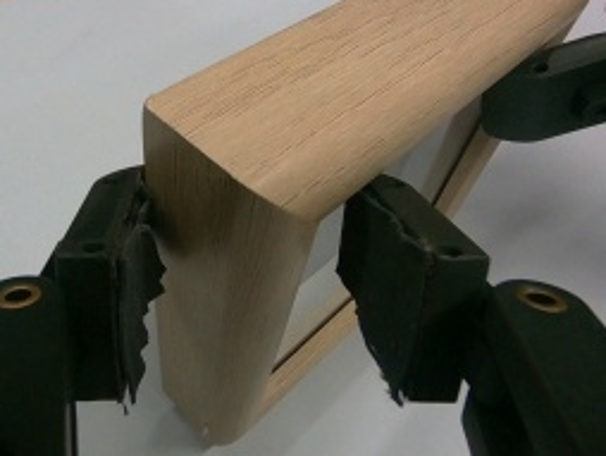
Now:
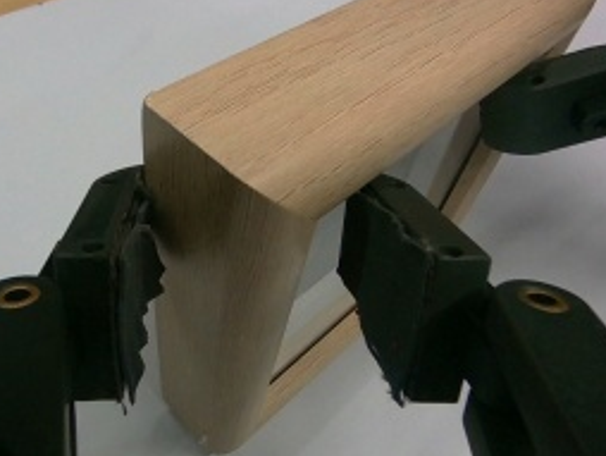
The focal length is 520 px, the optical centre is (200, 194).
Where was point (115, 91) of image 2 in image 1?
[53, 83]
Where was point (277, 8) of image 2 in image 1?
[216, 2]
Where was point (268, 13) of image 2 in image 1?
[206, 6]
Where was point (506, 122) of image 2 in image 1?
moved
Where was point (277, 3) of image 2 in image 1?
out of view
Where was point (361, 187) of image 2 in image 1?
on the gripper
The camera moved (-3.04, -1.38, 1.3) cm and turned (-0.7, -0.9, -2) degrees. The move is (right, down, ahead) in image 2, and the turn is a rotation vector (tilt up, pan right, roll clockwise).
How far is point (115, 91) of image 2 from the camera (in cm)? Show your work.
Same point in image 1: (53, 83)
Lens distortion: small
With the camera's turn undone = (53, 83) rotated by (0.7, 0.9, 2) degrees = (65, 72)
Parallax in x = 65 − 115 = -50 px
Pixels from centre = 65 − 200 = -135 px
Depth = (focal length × move right − pixels from centre × move ahead) ÷ parallax = (520 × (-3.04) − (-135) × 1.3) ÷ (-50) = (-1580.8 − (-175.5)) ÷ (-50) = -1405.3 ÷ (-50) = 28.1 cm
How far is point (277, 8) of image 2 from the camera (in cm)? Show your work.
Same point in image 1: (216, 2)
Lens distortion: small
With the camera's turn undone = (216, 2) rotated by (0.7, 0.9, 2) degrees = (231, -5)
Parallax in x = 231 − 277 = -46 px
Pixels from centre = 231 − 200 = 31 px
Depth = (focal length × move right − pixels from centre × move ahead) ÷ parallax = (520 × (-3.04) − 31 × 1.3) ÷ (-46) = (-1580.8 − 40.3) ÷ (-46) = -1621.1 ÷ (-46) = 35.2 cm
